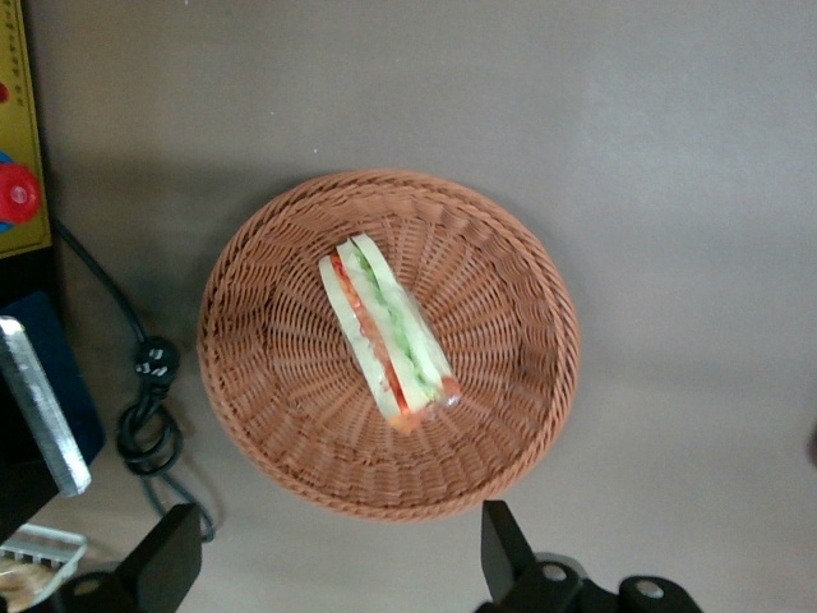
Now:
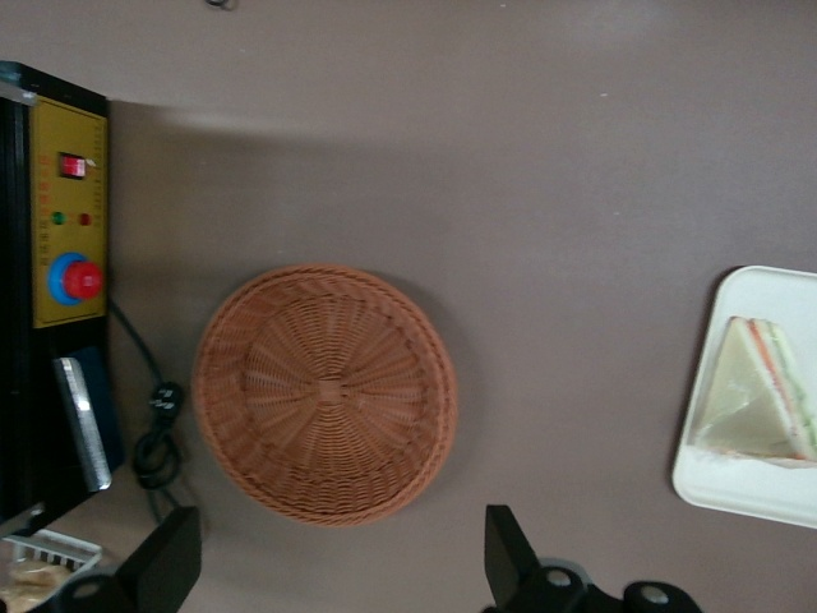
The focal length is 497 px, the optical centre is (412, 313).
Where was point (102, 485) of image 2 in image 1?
[80, 489]
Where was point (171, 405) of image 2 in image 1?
[164, 370]
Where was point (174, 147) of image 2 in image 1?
out of view
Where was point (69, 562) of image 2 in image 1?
[45, 561]
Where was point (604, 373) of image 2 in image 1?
[756, 323]
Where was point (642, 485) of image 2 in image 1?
[779, 458]
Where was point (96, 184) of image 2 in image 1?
[8, 31]
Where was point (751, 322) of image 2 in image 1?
out of view
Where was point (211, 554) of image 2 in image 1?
[229, 542]
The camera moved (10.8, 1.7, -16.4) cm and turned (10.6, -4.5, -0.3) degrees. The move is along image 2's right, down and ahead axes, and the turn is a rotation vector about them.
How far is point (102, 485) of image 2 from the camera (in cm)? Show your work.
In image 1: (80, 489)
Lens distortion: small
With the camera's turn undone = (80, 489) rotated by (-10.6, 4.5, 0.3) degrees = (107, 587)
Disparity in y = 587 - 485 = 102 px
Pixels from centre = 587 - 313 = 274 px
Depth = (focal length * move down - pixels from centre * move ahead) / disparity = (497 * 1.7 - 274 * (-16.4)) / 102 = (844.9 - (-4493.6)) / 102 = 5338.5 / 102 = 52.3 cm
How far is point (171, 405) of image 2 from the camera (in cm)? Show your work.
In image 1: (164, 370)
Lens distortion: small
With the camera's turn undone = (164, 370) rotated by (-10.6, 4.5, 0.3) degrees = (202, 461)
Disparity in y = 461 - 405 = 56 px
Pixels from centre = 461 - 313 = 148 px
Depth = (focal length * move down - pixels from centre * move ahead) / disparity = (497 * 1.7 - 148 * (-16.4)) / 56 = (844.9 - (-2427.2)) / 56 = 3272.1 / 56 = 58.4 cm
